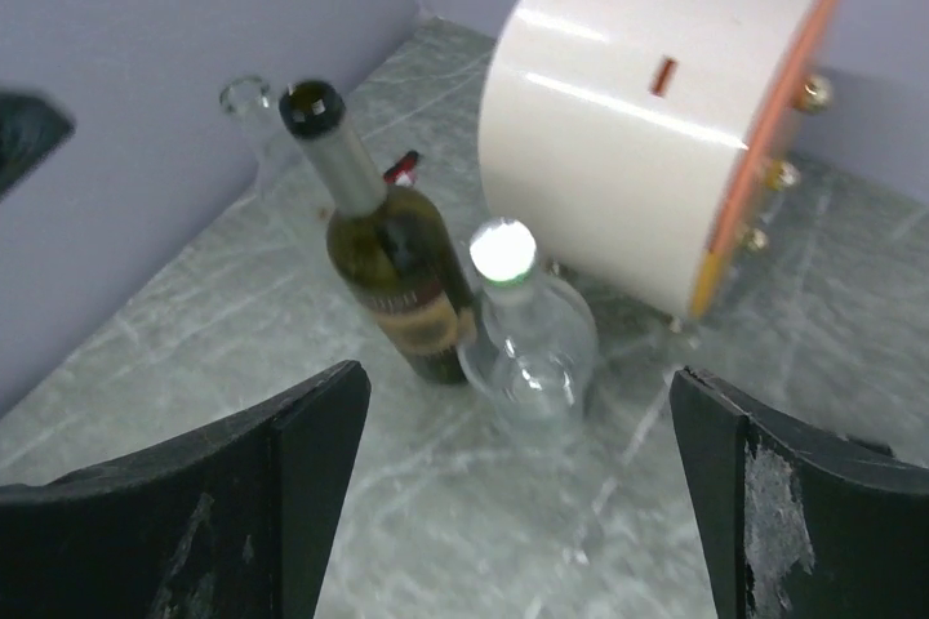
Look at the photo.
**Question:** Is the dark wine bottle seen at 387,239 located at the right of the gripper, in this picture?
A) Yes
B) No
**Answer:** B)

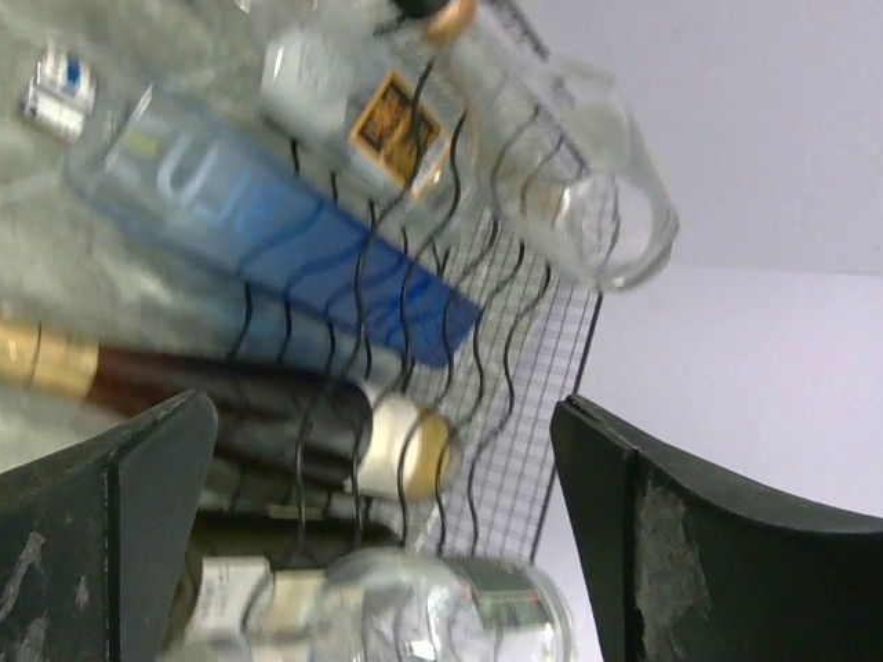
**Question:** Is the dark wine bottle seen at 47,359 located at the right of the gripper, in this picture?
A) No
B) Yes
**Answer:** A)

